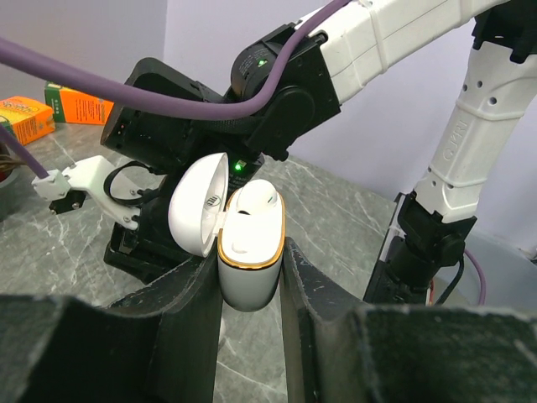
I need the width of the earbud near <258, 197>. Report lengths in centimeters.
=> 1.5
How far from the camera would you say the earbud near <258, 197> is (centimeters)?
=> 12.7
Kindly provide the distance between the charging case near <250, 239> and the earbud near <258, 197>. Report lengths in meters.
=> 0.021
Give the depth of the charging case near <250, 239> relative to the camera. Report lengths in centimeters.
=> 11.3
